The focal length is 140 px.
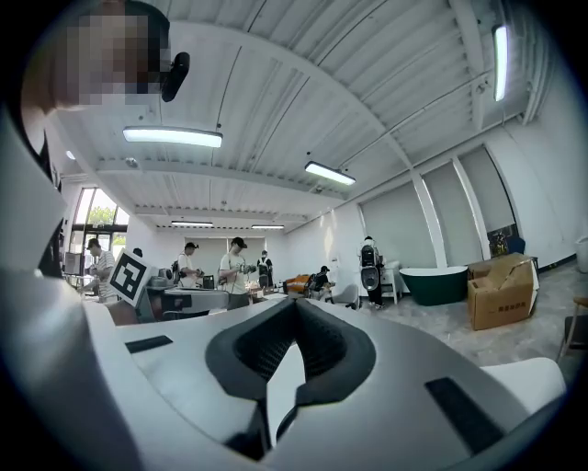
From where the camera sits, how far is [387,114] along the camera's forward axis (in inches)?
54.85

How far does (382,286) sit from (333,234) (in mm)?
2167

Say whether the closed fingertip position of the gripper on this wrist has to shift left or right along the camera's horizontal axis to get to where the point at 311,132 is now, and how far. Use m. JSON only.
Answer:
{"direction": "right", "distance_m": 0.249}

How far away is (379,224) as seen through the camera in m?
3.224

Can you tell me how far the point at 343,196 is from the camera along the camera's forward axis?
370.5cm

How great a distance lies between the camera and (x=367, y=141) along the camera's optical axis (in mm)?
1923

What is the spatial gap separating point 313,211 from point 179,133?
4.239 metres

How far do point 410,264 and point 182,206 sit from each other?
5.771m

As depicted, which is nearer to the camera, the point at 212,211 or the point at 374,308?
the point at 374,308

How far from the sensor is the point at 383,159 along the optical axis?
235.7cm

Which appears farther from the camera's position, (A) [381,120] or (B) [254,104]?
(A) [381,120]

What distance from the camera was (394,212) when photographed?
2.919m

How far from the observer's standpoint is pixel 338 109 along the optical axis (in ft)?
4.554

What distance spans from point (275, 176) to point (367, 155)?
1814 mm

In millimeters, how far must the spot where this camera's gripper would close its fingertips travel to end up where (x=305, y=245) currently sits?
5335

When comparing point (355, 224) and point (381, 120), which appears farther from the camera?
point (355, 224)

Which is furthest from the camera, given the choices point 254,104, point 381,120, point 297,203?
point 297,203

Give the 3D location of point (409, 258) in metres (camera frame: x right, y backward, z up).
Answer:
(2.553, -2.576, -0.616)

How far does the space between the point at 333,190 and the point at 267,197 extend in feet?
5.615

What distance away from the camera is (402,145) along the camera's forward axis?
1.960 m

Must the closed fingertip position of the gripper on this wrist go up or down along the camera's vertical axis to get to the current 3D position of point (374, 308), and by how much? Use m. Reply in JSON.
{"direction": "down", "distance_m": 1.498}

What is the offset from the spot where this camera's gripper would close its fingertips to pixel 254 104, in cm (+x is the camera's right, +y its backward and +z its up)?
(-44.5, -112.2, 148.0)

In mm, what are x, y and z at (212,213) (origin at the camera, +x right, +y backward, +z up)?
(-2329, -3608, 471)

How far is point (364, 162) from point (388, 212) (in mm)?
1433

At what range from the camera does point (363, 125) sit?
1617mm

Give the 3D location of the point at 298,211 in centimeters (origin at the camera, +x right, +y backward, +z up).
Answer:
(11.0, -472.5, 66.3)

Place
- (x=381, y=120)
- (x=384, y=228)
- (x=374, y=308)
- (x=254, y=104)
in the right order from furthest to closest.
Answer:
1. (x=384, y=228)
2. (x=374, y=308)
3. (x=381, y=120)
4. (x=254, y=104)
